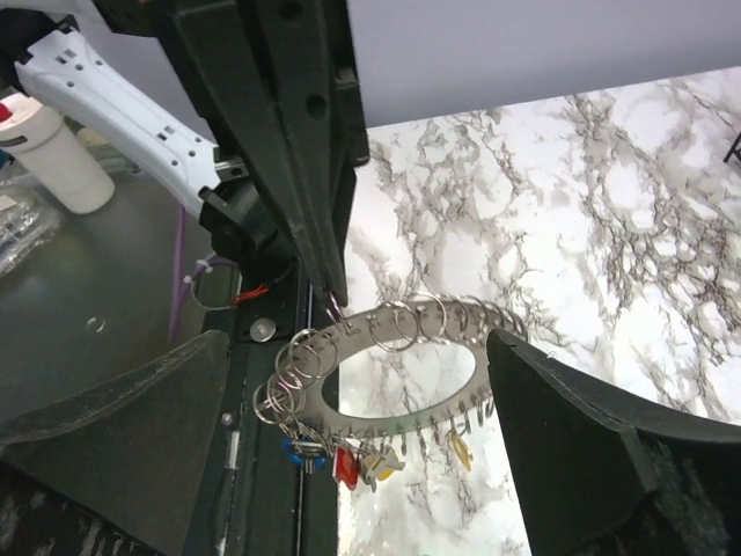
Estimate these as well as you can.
### my fingertips and the yellow key tag located at [461, 451]: how far apart, in m? Roughly is fine.
0.30 metres

